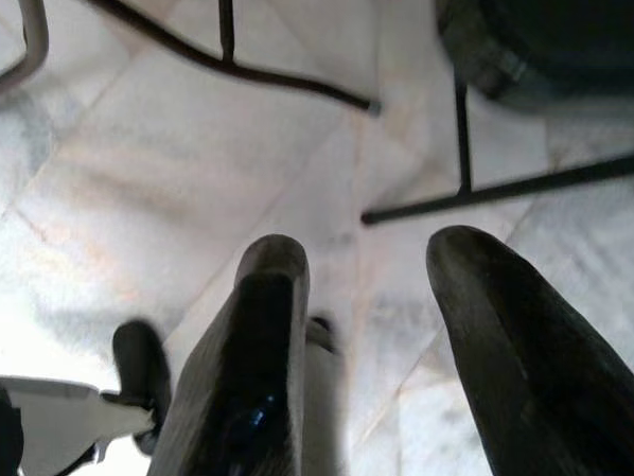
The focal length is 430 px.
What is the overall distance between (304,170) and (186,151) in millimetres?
186

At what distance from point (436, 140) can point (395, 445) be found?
1.534 ft

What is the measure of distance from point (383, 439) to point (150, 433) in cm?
34.0

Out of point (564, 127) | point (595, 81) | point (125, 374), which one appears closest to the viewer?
point (595, 81)

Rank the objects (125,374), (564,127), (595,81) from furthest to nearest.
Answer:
(564,127), (125,374), (595,81)

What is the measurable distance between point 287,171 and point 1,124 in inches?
18.01

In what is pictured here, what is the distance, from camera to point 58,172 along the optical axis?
660 mm

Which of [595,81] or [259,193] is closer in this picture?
[595,81]

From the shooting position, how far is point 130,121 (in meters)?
0.663

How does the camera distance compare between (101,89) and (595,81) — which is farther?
(101,89)

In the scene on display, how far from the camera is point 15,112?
66.7 cm

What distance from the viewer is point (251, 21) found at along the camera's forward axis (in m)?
0.673

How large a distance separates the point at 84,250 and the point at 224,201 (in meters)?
0.227

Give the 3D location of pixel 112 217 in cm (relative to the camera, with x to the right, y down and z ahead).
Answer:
(-31.4, -3.1, 65.5)

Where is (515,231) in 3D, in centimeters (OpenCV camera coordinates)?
(30.7, -1.0, 65.8)

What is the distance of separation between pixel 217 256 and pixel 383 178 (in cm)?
27.9

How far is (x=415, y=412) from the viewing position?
641 millimetres

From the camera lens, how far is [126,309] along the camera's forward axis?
2.120 feet

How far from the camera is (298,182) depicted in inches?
25.86

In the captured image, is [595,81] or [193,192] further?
[193,192]

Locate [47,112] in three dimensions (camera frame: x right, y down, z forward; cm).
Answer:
(-42.4, -19.7, 66.6)

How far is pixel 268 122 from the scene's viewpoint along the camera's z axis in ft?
2.169

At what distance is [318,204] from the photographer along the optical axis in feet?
2.151
